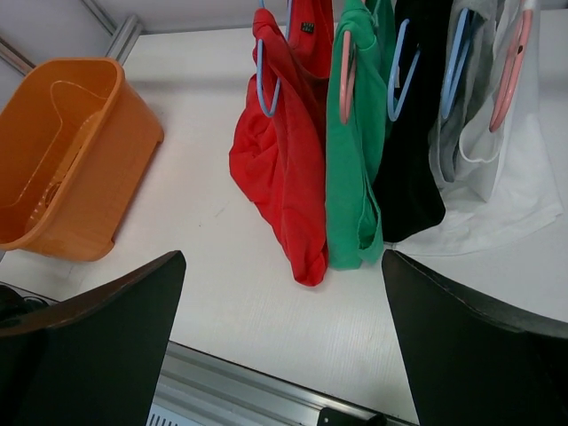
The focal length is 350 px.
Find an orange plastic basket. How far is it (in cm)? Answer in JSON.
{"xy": [80, 133], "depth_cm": 80.8}
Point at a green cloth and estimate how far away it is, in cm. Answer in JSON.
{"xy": [353, 144], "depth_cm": 32.4}
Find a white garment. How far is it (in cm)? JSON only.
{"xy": [524, 204], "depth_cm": 48.4}
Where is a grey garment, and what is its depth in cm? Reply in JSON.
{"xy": [472, 92], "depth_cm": 31.6}
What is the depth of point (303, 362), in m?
0.496
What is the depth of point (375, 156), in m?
0.371
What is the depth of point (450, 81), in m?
0.283
